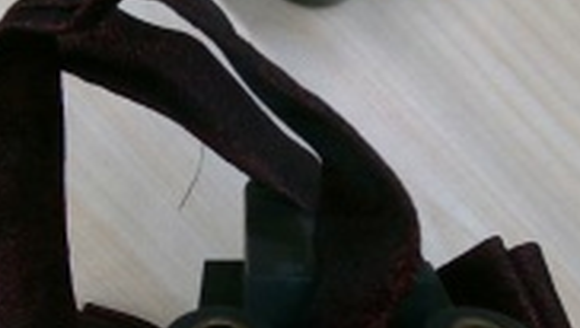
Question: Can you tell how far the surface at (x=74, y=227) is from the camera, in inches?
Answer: The camera is 6.9 in from the surface at (x=74, y=227).

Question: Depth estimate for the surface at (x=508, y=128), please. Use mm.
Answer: Roughly 215 mm from the viewpoint.

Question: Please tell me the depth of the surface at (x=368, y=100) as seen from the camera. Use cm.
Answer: Approximately 20.4 cm.

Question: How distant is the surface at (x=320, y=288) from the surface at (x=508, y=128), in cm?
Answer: It comes to 14.7 cm.

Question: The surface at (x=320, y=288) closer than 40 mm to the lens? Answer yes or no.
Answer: no

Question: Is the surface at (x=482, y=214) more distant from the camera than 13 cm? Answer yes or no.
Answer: yes

